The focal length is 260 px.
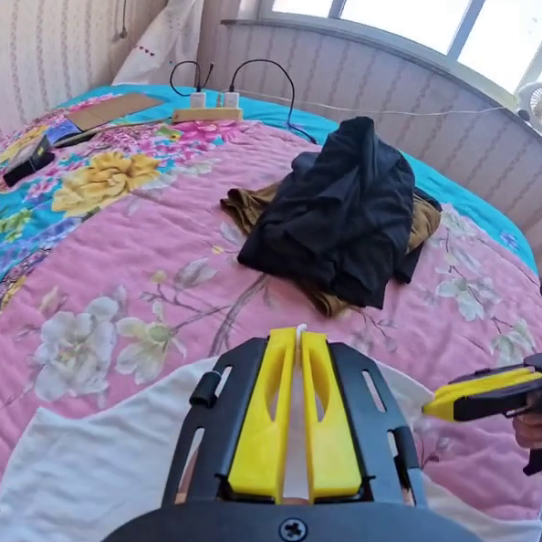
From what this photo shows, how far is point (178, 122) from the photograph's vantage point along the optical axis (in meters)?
0.719

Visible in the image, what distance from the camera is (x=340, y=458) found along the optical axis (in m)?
0.055

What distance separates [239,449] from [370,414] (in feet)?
0.140

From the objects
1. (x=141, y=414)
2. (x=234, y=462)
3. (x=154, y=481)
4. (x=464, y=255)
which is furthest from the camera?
(x=464, y=255)

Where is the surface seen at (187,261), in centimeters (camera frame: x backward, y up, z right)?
(-34.1, 1.5, -11.2)

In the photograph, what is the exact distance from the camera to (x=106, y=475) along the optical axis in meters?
0.166

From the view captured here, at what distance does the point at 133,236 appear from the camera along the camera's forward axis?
0.367 m

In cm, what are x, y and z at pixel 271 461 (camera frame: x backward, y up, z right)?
(-5.6, -5.0, -0.1)

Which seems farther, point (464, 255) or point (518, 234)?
point (518, 234)

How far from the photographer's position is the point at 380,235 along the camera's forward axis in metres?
0.366

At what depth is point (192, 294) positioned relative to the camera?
0.307 m

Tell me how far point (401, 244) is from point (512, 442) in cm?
35.7

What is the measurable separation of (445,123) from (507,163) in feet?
1.295

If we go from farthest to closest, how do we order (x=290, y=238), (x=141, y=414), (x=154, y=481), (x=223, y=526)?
(x=290, y=238) > (x=141, y=414) > (x=154, y=481) > (x=223, y=526)

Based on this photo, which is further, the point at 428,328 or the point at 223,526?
the point at 428,328

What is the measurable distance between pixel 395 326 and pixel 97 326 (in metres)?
0.384

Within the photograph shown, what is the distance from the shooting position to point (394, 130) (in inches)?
48.27

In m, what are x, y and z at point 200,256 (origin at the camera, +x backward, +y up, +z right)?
(-0.348, 0.021, -0.096)

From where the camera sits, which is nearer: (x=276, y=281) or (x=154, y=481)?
(x=154, y=481)

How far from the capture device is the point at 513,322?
35.6cm

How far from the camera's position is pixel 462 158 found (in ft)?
3.597

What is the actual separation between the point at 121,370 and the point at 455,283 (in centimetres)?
53.0

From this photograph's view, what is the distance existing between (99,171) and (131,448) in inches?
22.09
